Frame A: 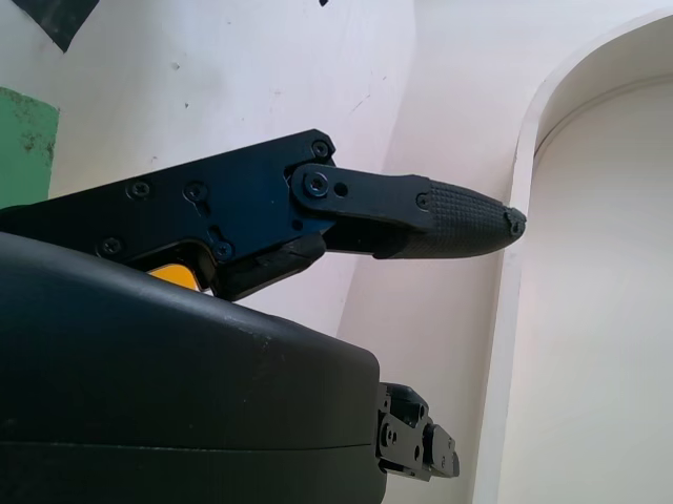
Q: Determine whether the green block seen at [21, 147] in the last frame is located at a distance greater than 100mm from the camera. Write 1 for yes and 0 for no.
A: 1
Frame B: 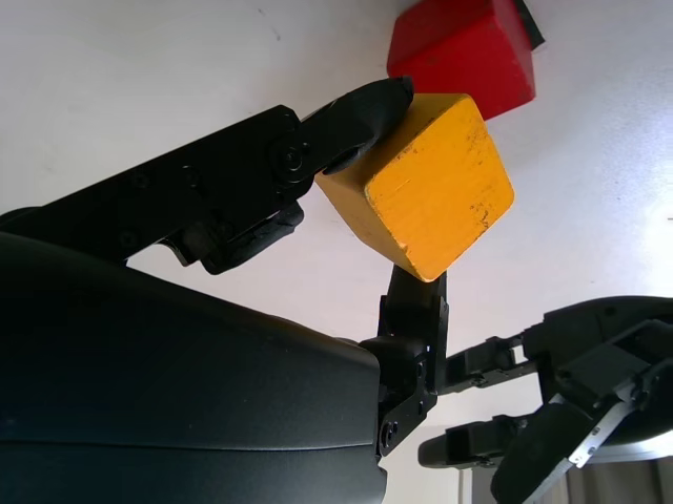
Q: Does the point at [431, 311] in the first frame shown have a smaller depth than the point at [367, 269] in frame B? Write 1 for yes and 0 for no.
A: 0
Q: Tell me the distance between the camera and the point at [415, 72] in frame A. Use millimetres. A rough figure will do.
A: 1084mm
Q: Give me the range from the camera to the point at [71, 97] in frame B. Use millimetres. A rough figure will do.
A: 294mm
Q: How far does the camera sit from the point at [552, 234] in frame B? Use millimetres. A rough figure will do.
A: 309mm
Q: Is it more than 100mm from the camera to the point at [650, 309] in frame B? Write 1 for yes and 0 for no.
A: 1
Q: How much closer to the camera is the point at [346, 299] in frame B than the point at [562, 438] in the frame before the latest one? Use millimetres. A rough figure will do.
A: 257mm
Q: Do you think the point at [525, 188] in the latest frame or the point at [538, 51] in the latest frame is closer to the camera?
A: the point at [538, 51] in the latest frame
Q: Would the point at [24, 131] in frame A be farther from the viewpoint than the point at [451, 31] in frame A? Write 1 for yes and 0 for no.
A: 0
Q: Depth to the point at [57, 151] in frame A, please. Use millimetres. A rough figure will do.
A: 202mm
